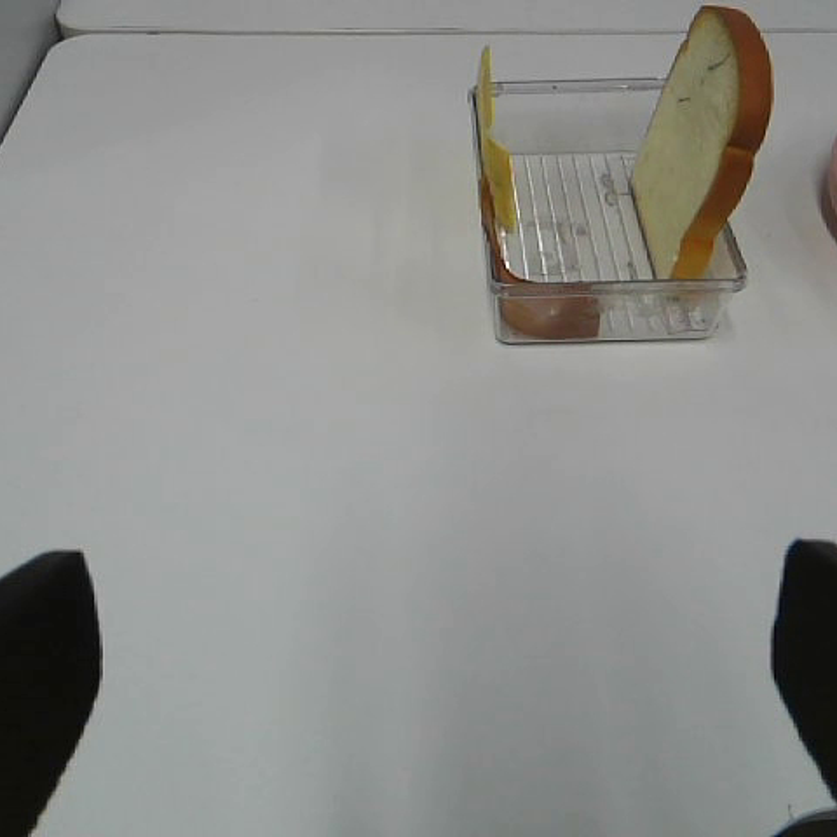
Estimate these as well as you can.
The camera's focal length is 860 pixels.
(1) Up-down offset from the TCP line to the bread at pixel (705, 135), per the wrist camera? Round it.
Solution: Up 3cm
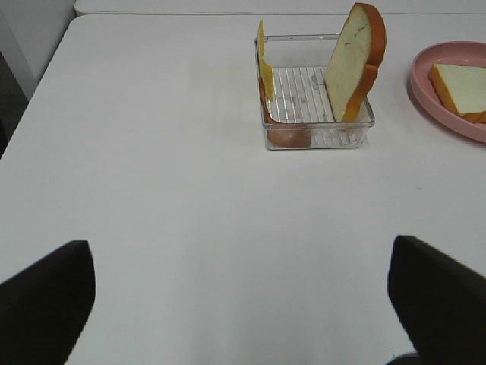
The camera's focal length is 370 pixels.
(2) Up-down offset from the TCP line to the bread at pixel (358, 53), per the wrist camera? Round it.
Solution: Up 4cm
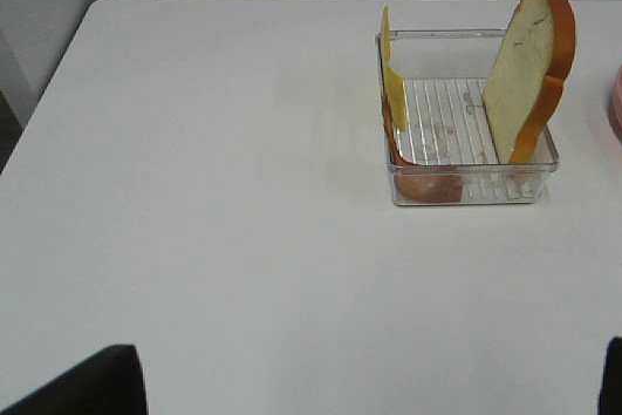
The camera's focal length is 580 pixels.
(3) Up-down offset from the TCP line to the bread at pixel (537, 49), per the wrist camera? Round it.
Solution: Up 4cm
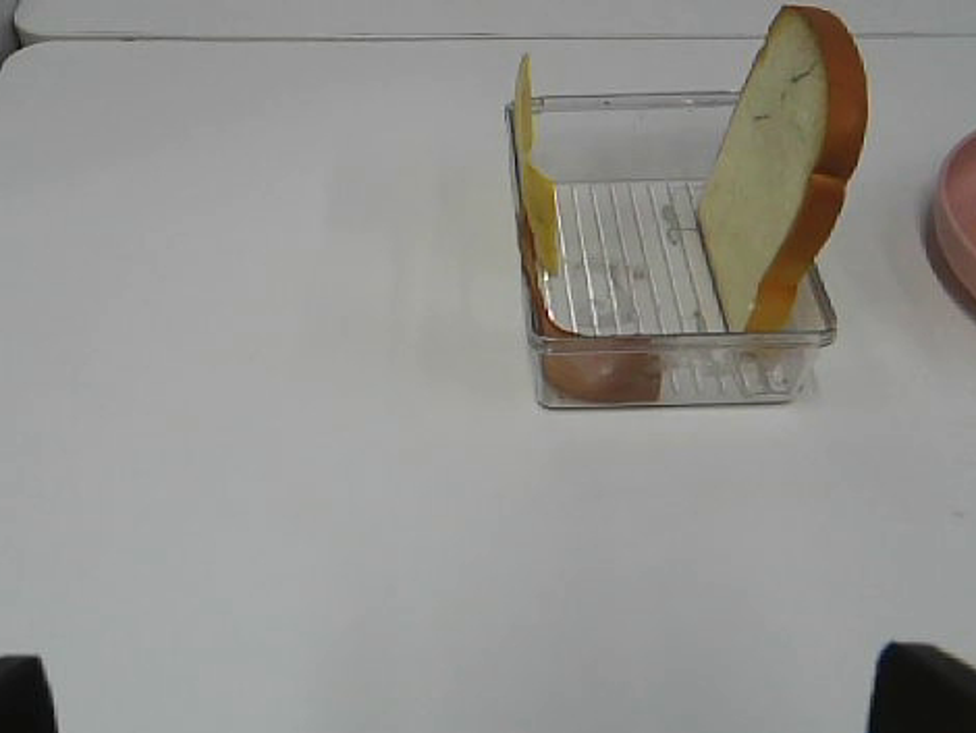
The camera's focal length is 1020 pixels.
(4) Up-down offset from the TCP line to the bread at pixel (790, 150), per the wrist camera? Round it.
Solution: Up 4cm
